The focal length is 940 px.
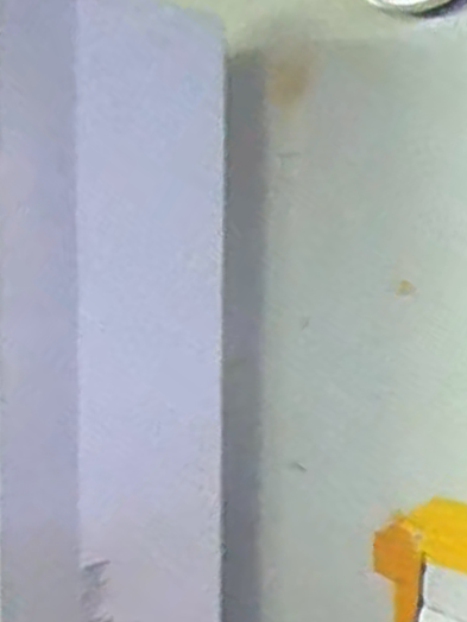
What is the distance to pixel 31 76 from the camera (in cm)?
101.3

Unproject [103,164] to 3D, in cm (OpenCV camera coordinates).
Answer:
(-14.8, -16.8, 109.3)

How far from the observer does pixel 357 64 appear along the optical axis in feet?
4.060

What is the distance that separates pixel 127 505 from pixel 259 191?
45.8cm

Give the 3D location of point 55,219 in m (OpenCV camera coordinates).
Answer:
(-0.198, -0.102, 1.065)

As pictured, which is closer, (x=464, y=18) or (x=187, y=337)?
(x=464, y=18)

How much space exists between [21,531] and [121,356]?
0.763 feet

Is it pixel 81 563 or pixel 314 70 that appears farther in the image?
pixel 314 70

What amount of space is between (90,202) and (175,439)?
332 millimetres

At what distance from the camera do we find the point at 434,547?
1.128 meters

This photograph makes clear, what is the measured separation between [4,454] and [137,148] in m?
0.387

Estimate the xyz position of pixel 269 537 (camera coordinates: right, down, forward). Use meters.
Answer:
(0.051, 0.323, 1.328)

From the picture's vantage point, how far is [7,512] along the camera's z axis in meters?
1.075

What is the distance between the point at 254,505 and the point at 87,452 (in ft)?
1.060

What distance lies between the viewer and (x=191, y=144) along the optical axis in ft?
3.921

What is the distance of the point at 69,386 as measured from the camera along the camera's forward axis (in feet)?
3.560

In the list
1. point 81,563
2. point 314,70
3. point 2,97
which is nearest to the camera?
point 2,97

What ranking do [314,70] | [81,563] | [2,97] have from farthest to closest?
[314,70] > [81,563] > [2,97]

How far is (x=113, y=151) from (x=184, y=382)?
12.50 inches

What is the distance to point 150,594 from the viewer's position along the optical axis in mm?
1197

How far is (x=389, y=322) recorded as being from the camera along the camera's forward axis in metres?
1.201

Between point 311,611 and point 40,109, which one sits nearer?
point 40,109

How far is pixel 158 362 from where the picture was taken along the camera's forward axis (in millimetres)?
1198
